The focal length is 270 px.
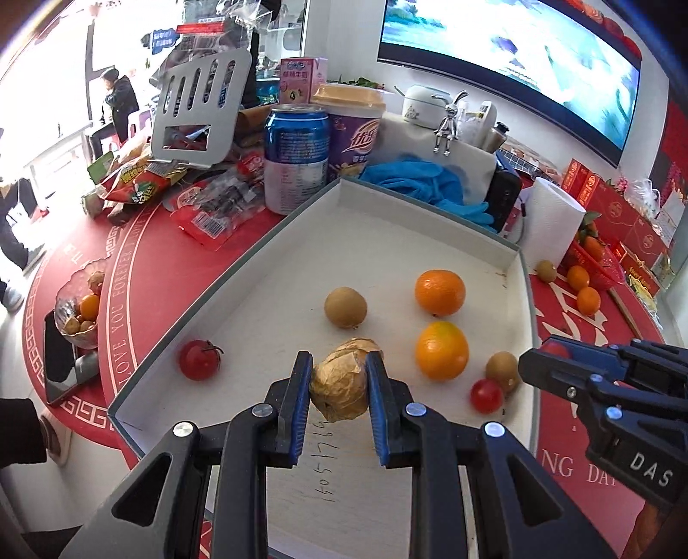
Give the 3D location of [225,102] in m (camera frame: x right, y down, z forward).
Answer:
(-0.108, -0.184, 0.189)

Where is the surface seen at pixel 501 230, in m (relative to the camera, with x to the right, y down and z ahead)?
(0.216, -0.083, 0.293)

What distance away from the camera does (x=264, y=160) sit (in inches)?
8.81

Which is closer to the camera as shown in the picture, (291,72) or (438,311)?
(438,311)

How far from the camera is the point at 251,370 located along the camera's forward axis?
5.79 inches

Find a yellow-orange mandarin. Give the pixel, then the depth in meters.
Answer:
[442,351], 0.138 meters

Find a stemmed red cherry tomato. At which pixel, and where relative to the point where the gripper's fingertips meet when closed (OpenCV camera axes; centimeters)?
(198,360), offset (-7.6, 0.2, -0.3)

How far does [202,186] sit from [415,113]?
25.3 centimetres

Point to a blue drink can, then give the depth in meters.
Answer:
[296, 158], 0.212 meters

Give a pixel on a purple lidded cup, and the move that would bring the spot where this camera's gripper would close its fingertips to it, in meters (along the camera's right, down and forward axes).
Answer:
(353, 138), offset (0.017, -0.192, 0.105)

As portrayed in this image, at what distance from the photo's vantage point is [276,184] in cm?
23.1

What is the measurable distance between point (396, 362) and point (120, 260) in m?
0.271

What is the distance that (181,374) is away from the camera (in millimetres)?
136

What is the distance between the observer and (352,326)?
6.58 inches

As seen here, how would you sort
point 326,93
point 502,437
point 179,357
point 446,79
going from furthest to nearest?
point 446,79
point 326,93
point 179,357
point 502,437

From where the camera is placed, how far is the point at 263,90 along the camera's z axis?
1549 mm

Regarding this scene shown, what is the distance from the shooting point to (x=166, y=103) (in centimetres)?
21.1

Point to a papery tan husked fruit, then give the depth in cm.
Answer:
[340,389], 9.9 cm

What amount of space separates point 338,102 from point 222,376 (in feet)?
0.821

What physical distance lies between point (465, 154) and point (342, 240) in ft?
0.584

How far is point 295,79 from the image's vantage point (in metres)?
0.223

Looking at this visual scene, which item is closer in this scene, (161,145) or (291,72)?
(291,72)

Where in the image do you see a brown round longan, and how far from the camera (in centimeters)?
[346, 307], 16.1 centimeters
